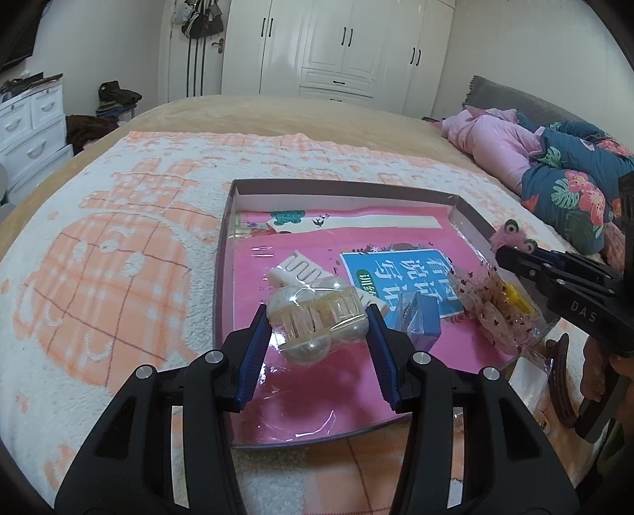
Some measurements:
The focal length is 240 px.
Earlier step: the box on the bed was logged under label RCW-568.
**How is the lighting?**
Bright and even

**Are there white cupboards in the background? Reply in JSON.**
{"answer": "yes"}

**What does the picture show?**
A black gripper reaches over a shallow box of small items on a bed, with white cupboards in the background.

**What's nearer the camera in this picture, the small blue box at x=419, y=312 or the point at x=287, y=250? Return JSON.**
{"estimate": "small blue box at x=419, y=312"}

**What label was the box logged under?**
RCW-568

